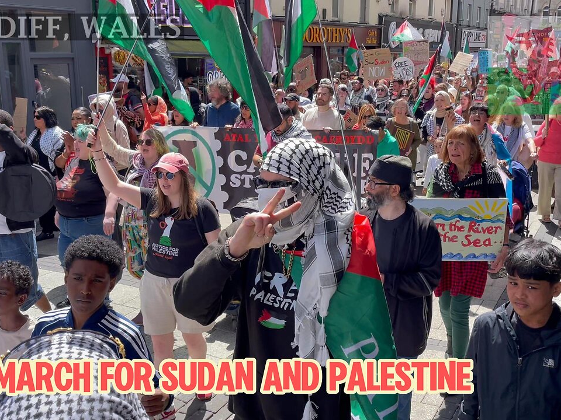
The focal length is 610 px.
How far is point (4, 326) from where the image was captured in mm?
3618

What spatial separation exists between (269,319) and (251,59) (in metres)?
2.02

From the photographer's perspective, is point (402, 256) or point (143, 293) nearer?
point (402, 256)

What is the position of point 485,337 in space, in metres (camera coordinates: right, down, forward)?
(0.88, 0.55, 2.59)

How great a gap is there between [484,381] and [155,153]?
11.5 feet

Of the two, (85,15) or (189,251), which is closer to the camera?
(189,251)

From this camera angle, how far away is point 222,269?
235 cm

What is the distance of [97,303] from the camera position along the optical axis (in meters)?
2.66

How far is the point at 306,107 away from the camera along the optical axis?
11.2 meters

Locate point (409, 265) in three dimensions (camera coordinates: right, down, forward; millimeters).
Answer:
(756, 324, 3548)

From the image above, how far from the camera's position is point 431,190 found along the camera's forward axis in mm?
4789

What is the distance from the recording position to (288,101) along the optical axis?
30.9ft

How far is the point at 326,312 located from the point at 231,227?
55cm

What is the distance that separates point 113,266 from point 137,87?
14.7 m

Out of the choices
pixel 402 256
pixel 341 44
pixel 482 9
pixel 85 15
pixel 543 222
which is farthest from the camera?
pixel 482 9

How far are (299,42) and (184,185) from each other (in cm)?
449

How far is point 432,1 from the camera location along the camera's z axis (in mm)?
41246

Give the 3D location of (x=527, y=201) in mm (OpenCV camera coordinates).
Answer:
(2737, -94, 6693)

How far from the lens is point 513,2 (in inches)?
1134

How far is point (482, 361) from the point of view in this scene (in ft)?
8.55

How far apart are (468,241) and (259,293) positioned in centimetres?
241

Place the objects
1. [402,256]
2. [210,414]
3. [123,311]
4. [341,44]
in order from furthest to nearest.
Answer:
1. [341,44]
2. [123,311]
3. [210,414]
4. [402,256]

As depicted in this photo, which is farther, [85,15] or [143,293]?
[85,15]
